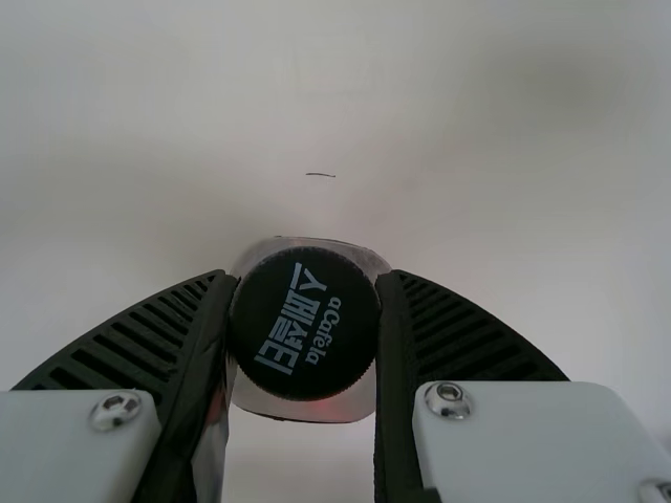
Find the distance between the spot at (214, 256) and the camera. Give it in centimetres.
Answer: about 29.4 cm
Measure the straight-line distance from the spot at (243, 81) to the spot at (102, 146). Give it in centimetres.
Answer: about 11.7 cm
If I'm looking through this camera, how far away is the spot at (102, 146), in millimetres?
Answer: about 298 mm
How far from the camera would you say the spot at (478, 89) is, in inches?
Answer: about 13.8 in
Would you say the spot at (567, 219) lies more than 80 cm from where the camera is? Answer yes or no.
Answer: no
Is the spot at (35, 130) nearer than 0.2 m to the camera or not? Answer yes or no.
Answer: no
